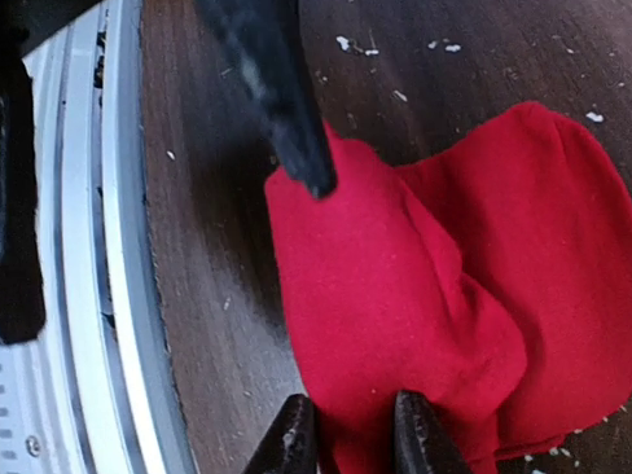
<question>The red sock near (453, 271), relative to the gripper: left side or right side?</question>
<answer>right</answer>
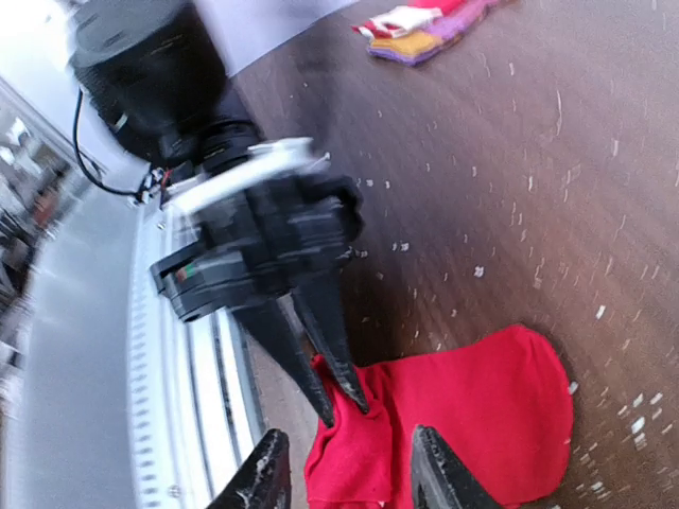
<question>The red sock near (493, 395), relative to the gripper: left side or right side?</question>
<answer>right</answer>
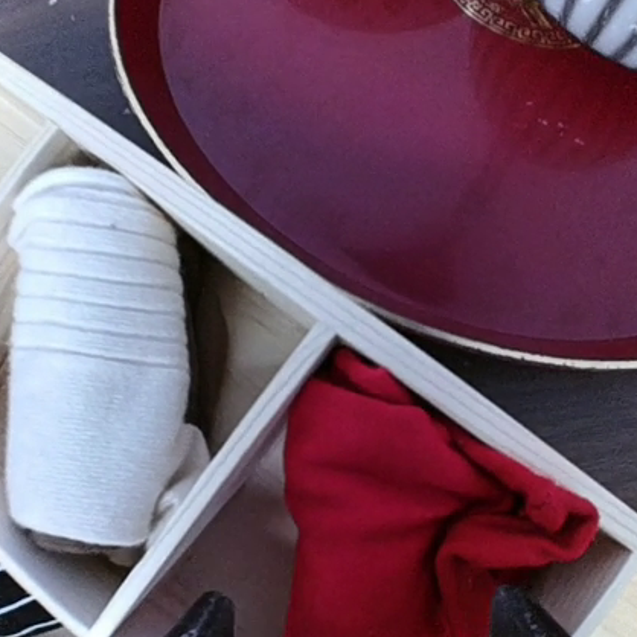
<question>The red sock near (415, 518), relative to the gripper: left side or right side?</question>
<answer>right</answer>
